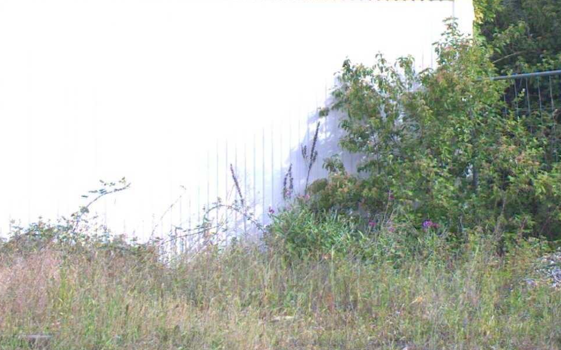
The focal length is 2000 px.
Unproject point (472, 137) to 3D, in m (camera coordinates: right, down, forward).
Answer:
(1.72, -0.33, 17.93)

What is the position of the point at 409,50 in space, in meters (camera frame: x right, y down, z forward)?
(1.17, -1.12, 18.07)

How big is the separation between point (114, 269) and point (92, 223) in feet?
2.08

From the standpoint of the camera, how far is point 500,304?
13.4 m

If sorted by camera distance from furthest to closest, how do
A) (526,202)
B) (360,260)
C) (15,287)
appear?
1. (526,202)
2. (360,260)
3. (15,287)

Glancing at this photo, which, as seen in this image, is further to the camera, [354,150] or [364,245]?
[354,150]

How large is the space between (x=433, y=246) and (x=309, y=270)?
1.62 meters

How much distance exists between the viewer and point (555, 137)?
59.7 ft

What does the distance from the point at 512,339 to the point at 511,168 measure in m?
3.60

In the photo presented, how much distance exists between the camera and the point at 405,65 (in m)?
17.8

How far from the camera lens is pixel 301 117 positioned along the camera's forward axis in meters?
17.9

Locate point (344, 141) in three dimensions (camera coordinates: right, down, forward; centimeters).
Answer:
(58, -30, 1795)

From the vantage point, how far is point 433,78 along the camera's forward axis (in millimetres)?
17849

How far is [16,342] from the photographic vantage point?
1302 cm

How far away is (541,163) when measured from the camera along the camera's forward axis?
16442 millimetres

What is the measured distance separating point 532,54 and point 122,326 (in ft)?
23.5

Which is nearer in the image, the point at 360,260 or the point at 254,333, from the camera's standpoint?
the point at 254,333

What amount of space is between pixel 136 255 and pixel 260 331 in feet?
10.4

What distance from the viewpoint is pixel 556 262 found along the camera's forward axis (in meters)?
16.0

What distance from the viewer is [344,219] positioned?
17893 millimetres

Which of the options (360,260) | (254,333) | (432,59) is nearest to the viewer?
(254,333)

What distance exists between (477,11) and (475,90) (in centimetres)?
99

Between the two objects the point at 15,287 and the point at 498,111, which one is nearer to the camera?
the point at 15,287
